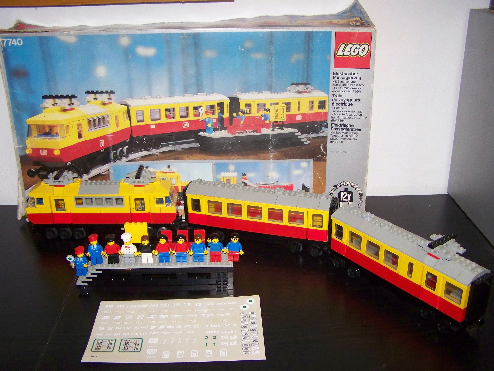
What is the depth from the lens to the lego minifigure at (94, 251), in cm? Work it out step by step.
Edges: (91, 234), (99, 263)
Actual size across the line of sight ≈ 4.3 cm
Apparent size = sqrt((99 - 91)^2 + (263 - 234)^2) = 30 px
Focal length ≈ 540 px
Depth = focal length * actual size / apparent size = 540 * 4.3 / 30 = 77.4 cm
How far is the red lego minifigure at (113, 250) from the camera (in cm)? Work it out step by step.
Edges: (112, 233), (112, 263)
Actual size across the line of sight ≈ 4.2 cm
Apparent size = 263 - 233 = 30 px
Depth = focal length * actual size / apparent size = 540 * 4.2 / 30 = 75.6 cm
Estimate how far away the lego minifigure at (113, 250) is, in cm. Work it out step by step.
Edges: (111, 233), (111, 263)
Actual size across the line of sight ≈ 4.2 cm
Apparent size = 263 - 233 = 30 px
Depth = focal length * actual size / apparent size = 540 * 4.2 / 30 = 75.6 cm
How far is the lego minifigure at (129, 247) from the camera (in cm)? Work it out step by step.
Edges: (122, 234), (134, 263)
Actual size across the line of sight ≈ 4.5 cm
Apparent size = sqrt((134 - 122)^2 + (263 - 234)^2) = 31 px
Depth = focal length * actual size / apparent size = 540 * 4.5 / 31 = 78.4 cm
